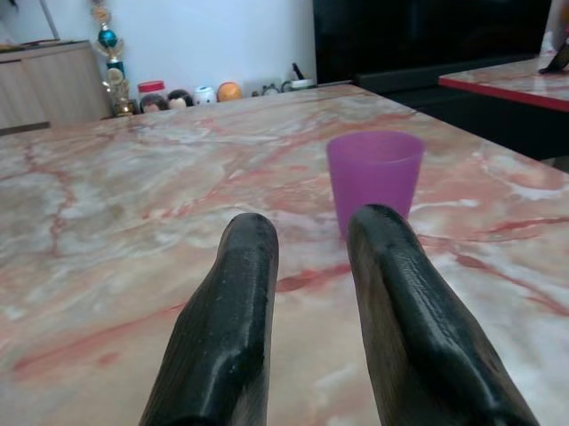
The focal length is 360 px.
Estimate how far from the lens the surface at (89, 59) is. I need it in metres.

Close to 1.254 metres.

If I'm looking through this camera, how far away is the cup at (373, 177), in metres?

It's roughly 0.241 metres from the lens.

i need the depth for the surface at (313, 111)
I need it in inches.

I'd estimate 27.5 inches.

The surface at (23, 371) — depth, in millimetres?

217 millimetres.

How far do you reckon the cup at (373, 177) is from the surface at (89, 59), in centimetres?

It comes to 136.7 centimetres.

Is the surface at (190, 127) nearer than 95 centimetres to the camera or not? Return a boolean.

true

